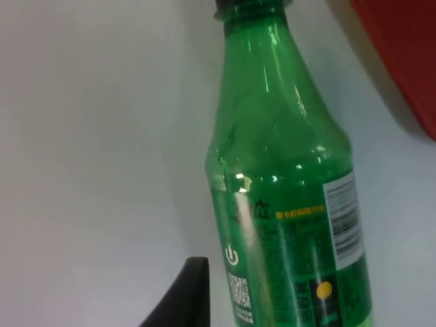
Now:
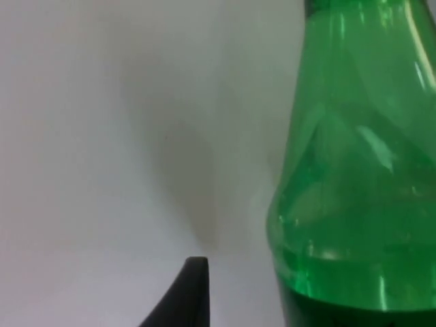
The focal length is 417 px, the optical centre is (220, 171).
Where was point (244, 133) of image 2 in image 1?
[203, 115]
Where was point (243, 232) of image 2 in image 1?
[202, 181]
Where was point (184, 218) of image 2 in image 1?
[163, 170]
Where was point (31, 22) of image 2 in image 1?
[71, 42]
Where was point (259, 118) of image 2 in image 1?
[213, 105]
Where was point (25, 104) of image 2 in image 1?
[64, 93]
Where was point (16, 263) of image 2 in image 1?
[51, 198]
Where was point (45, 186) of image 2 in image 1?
[74, 146]
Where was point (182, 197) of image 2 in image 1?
[163, 156]
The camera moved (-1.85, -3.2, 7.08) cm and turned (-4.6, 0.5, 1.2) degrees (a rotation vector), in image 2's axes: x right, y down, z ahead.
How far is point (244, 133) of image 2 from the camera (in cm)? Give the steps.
In image 1: (203, 115)
Lens distortion: small
With the camera's turn undone = (203, 115) rotated by (4.6, -0.5, -1.2) degrees = (198, 81)
Shift in y = 81 - 133 = -52 px
Pixels from centre = 81 - 171 = -90 px
Depth = (focal length · move down - pixels from centre · move ahead) / shift = (417 · (-3.2) - (-90) · 7.08) / (-52) = (-1334.4 - (-637.2)) / (-52) = -697.2 / (-52) = 13.4 cm
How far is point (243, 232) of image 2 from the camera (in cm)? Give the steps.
In image 1: (202, 181)
Lens distortion: small
With the camera's turn undone = (202, 181) rotated by (4.6, -0.5, -1.2) degrees = (198, 148)
Shift in y = 148 - 232 = -84 px
Pixels from centre = 148 - 171 = -23 px
Depth = (focal length · move down - pixels from centre · move ahead) / shift = (417 · (-3.2) - (-23) · 7.08) / (-84) = (-1334.4 - (-162.84)) / (-84) = -1171.56 / (-84) = 13.9 cm
